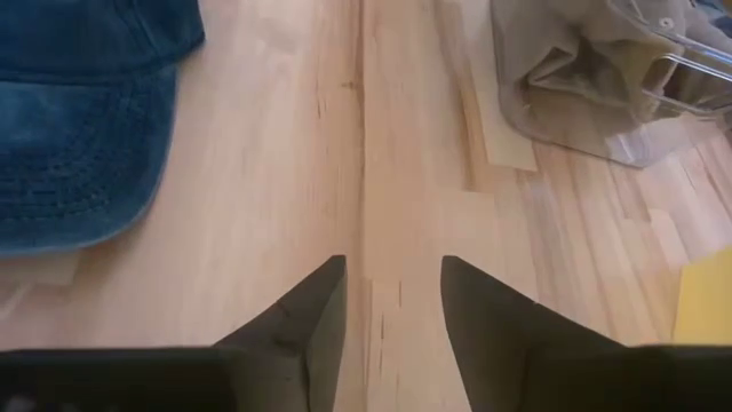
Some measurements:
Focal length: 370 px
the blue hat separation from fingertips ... 20 cm
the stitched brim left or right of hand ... left
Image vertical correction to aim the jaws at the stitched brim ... up
